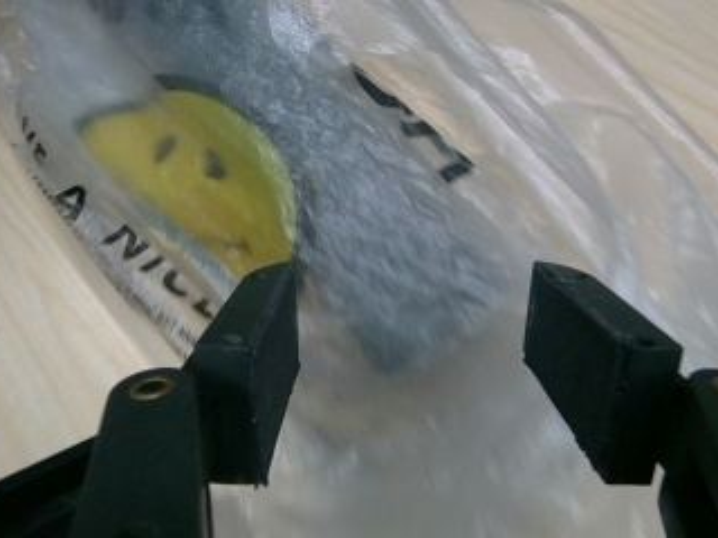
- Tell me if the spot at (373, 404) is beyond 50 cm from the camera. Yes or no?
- No
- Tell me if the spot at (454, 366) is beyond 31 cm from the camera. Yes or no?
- No
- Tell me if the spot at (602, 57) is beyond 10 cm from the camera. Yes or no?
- Yes
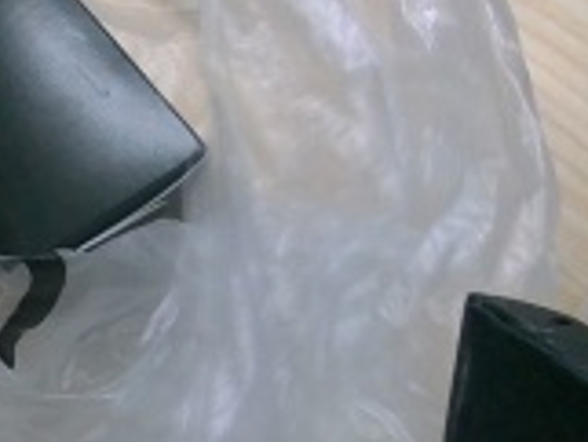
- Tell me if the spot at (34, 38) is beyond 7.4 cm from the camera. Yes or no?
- Yes
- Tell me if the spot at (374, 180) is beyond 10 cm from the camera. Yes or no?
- Yes
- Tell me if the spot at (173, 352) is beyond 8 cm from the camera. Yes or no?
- Yes
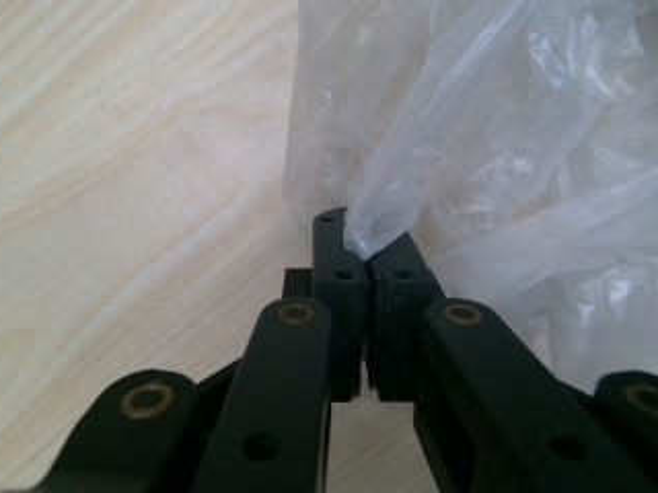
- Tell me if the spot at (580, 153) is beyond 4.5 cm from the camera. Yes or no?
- Yes
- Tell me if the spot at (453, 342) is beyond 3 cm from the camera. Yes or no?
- Yes
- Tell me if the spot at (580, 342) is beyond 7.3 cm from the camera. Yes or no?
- Yes
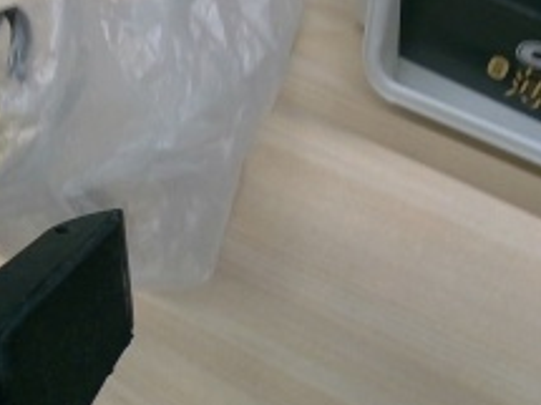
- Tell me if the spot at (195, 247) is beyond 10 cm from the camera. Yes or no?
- Yes
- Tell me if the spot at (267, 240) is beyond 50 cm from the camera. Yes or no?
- No
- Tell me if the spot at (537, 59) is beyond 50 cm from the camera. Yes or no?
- No
